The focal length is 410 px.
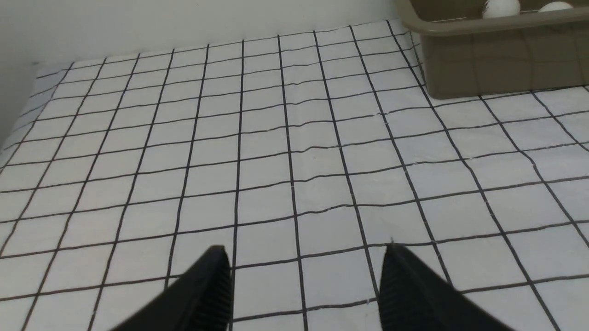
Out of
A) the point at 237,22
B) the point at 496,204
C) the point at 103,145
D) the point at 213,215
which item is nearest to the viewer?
the point at 496,204

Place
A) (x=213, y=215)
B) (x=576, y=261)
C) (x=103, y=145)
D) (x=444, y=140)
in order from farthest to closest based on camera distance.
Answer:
(x=103, y=145)
(x=444, y=140)
(x=213, y=215)
(x=576, y=261)

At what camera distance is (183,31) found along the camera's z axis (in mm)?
559

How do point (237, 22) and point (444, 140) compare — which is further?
point (237, 22)

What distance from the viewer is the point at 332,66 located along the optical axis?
0.488m

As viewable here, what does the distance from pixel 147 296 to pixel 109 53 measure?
408 millimetres

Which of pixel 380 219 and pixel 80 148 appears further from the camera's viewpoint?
pixel 80 148

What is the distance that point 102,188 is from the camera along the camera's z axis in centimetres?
37.9

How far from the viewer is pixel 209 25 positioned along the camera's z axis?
21.84 inches

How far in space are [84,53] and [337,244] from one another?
0.471m

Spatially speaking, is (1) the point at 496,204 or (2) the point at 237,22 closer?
(1) the point at 496,204

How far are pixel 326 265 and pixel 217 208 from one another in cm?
10.7

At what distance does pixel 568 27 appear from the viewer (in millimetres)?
341

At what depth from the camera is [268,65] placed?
0.509 meters

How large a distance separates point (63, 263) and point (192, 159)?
0.137m

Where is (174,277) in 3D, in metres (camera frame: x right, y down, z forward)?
(-0.088, 0.077, 0.300)

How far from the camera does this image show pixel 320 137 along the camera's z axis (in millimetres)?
395

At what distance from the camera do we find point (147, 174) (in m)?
0.386

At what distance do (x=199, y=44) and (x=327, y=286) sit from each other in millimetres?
414

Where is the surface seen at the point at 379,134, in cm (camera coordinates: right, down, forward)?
(7.8, -3.4, 38.8)

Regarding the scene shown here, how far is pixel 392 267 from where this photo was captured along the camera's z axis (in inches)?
4.15

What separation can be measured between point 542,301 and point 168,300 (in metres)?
0.250

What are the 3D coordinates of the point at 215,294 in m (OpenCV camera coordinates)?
(-0.019, 0.029, 0.098)
